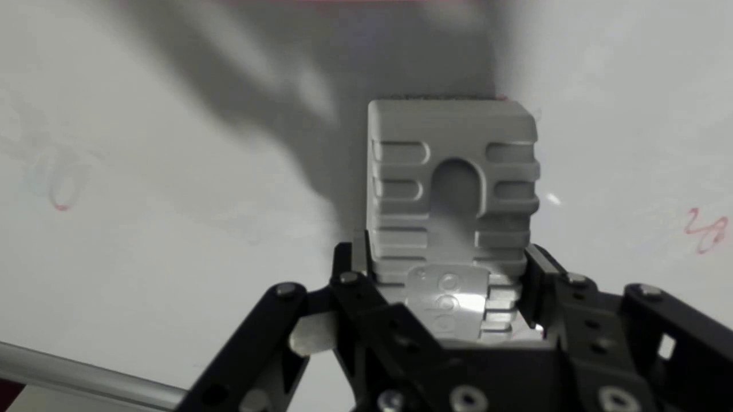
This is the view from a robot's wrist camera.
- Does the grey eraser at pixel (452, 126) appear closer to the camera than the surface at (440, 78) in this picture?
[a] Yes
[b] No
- a
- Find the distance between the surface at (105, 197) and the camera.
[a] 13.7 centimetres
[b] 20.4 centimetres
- b
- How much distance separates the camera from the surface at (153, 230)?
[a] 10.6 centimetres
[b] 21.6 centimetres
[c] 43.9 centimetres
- b
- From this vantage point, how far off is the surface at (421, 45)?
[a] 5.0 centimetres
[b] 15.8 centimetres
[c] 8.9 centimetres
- b
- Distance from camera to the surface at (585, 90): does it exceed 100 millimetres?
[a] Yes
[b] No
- a
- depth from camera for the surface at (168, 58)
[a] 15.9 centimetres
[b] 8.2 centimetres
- a
